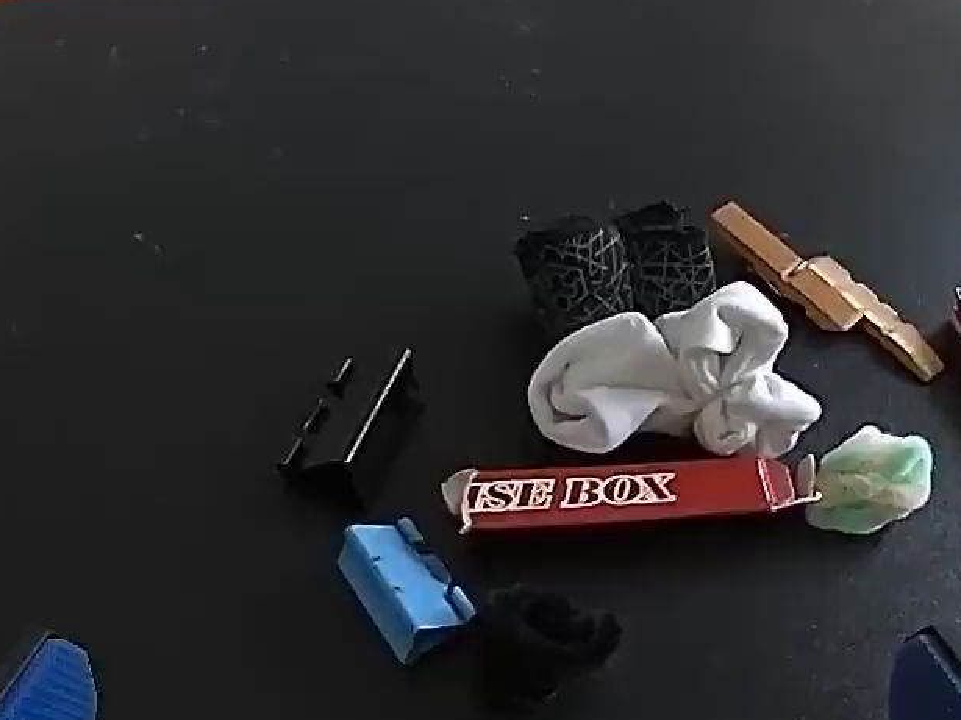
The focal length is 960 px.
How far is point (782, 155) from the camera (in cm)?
35.8
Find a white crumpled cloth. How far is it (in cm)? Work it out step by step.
Location: (669, 375)
Edges: (537, 429), (775, 365)
Size in the image = √((775 − 537)² + (429 − 365)²) = 246 px
Real size ≈ 6.4 cm
Depth = focal length × real size ÷ size in the image = 960 × 6.4 ÷ 246 = 25.0 cm
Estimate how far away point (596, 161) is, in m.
0.344
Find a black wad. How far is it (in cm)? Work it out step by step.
Location: (544, 644)
Edges: (473, 672), (584, 608)
Size in the image = √((584 − 473)² + (672 − 608)²) = 128 px
Real size ≈ 2.8 cm
Depth = focal length × real size ÷ size in the image = 960 × 2.8 ÷ 128 = 21.0 cm
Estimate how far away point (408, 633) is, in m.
0.207
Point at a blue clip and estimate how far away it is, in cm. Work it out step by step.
Location: (399, 589)
Edges: (361, 522), (442, 644)
Size in the image = √((442 − 361)² + (644 − 522)²) = 146 px
Real size ≈ 3.5 cm
Depth = focal length × real size ÷ size in the image = 960 × 3.5 ÷ 146 = 23.0 cm
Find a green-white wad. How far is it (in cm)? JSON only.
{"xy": [872, 480], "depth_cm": 23.8}
